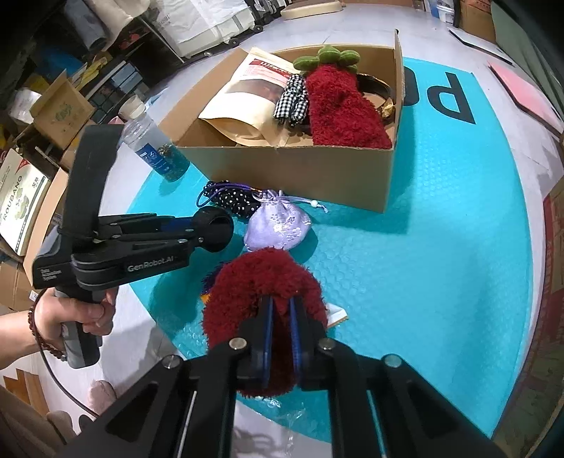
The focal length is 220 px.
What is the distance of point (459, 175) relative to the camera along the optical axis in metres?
0.181

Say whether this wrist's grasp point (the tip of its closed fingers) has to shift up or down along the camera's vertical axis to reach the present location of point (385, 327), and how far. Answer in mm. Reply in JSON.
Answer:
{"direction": "down", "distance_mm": 36}

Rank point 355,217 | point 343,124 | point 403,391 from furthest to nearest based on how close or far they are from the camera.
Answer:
point 355,217 → point 343,124 → point 403,391

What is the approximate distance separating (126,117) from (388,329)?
1.326 meters

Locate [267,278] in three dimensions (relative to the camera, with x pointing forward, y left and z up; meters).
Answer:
(0.129, 0.008, -0.020)

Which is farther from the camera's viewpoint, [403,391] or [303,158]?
[303,158]

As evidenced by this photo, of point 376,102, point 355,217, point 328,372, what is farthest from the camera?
point 376,102

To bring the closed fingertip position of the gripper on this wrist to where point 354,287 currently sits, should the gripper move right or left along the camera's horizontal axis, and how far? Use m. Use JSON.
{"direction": "right", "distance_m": 0.067}

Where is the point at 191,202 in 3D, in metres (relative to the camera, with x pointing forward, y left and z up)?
(0.308, 0.133, 0.065)

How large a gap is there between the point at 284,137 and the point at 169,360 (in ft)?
0.937

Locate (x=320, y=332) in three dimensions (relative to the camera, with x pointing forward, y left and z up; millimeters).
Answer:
(90, -18, -39)

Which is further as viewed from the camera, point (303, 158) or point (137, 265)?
point (303, 158)

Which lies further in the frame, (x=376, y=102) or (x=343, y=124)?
(x=376, y=102)

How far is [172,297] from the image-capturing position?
0.831 ft

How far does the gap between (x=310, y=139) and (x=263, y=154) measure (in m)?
0.116

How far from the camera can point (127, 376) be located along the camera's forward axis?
24.7 cm

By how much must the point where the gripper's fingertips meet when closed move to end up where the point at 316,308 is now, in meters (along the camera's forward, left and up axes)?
(0.006, -0.022, -0.004)

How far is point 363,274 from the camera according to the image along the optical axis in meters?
0.190

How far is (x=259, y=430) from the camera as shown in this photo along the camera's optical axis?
0.165 metres

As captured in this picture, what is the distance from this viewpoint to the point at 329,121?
0.189m

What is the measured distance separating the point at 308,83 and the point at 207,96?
0.471 ft

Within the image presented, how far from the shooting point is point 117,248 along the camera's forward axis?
10.7 cm

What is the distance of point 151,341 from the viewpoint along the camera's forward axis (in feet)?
0.819

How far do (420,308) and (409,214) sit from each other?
0.094m

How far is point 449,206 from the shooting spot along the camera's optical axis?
177mm

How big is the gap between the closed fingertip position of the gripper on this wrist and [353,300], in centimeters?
8.7

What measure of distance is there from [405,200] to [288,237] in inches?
5.17
